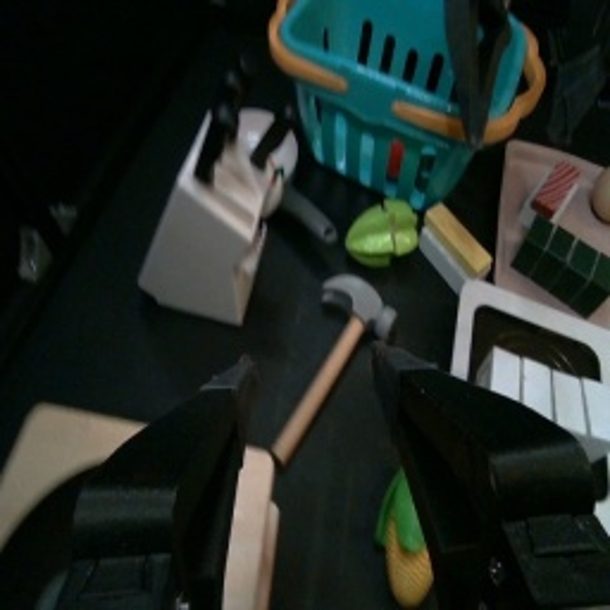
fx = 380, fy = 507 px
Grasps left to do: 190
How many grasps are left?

There are 190 grasps left to do.

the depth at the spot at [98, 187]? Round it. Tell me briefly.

Depth: 15 inches.

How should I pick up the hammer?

Grip it firmly around its long handle and keep the head steady.

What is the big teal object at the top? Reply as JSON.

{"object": "basket"}

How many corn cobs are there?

There is one corn cob.

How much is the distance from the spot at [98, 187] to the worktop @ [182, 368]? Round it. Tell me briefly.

Straight line: 7 inches.

